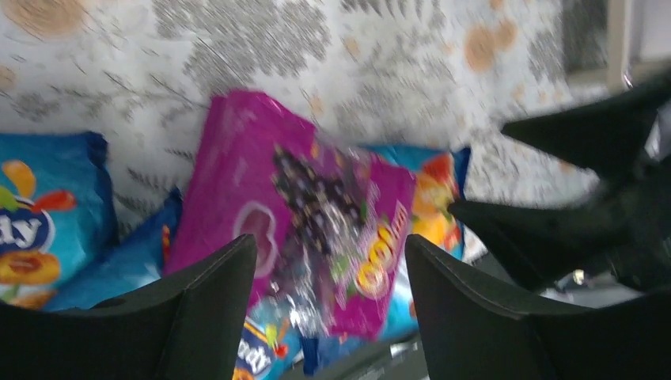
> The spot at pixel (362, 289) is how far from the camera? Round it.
9 inches.
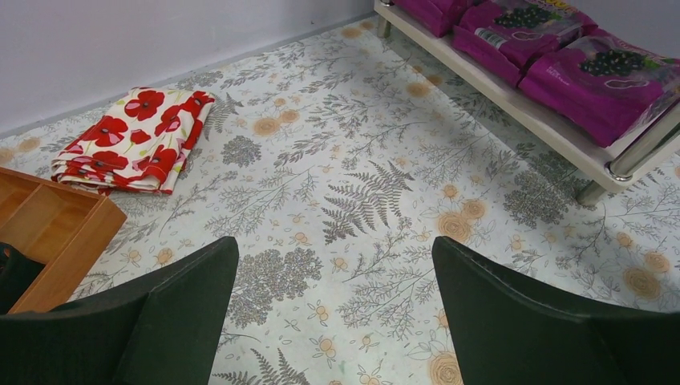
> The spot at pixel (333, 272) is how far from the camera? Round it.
16 inches.
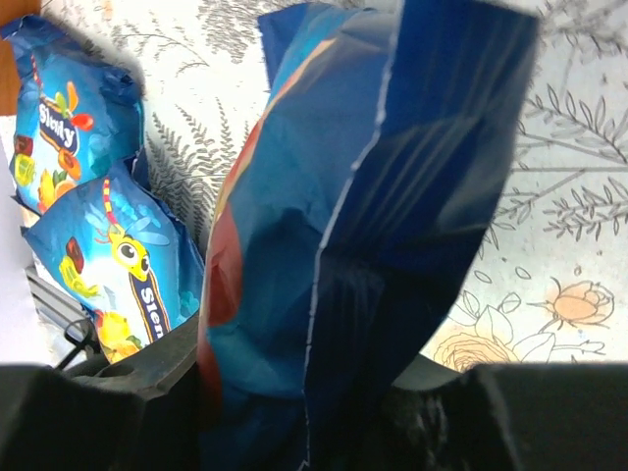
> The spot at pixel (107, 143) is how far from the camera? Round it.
12 inches.
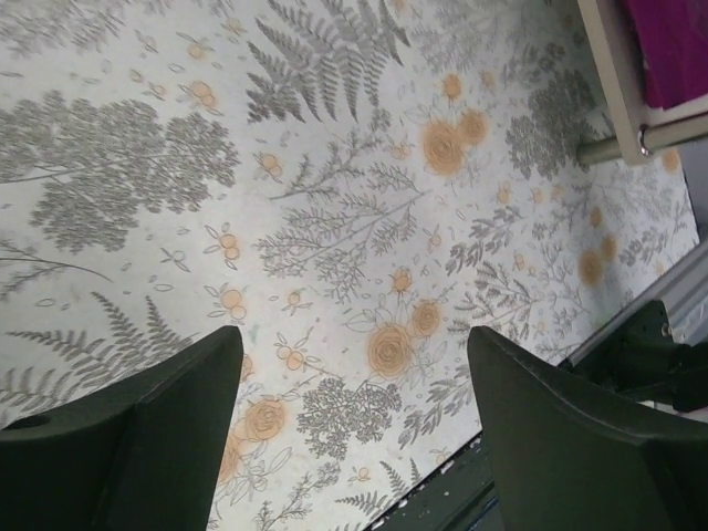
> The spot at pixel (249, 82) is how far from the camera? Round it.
12 inches.
